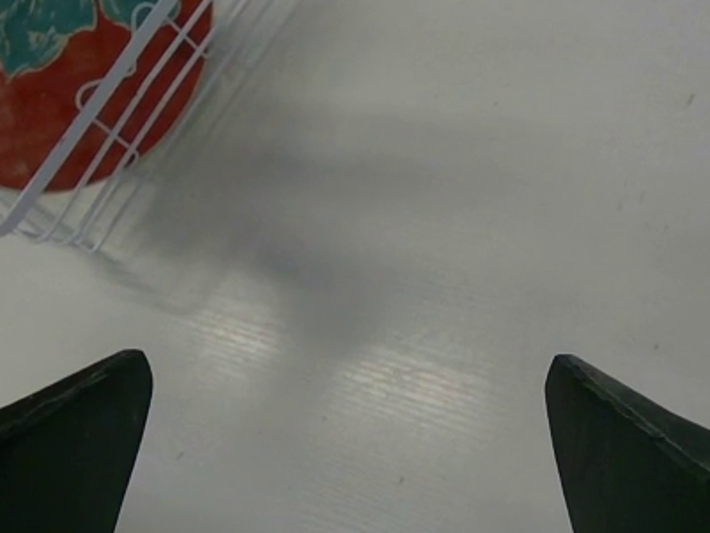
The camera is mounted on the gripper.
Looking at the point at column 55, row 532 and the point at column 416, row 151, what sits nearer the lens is the point at column 55, row 532.
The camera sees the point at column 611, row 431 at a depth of 107 mm.
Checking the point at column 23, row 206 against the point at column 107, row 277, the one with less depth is the point at column 23, row 206.
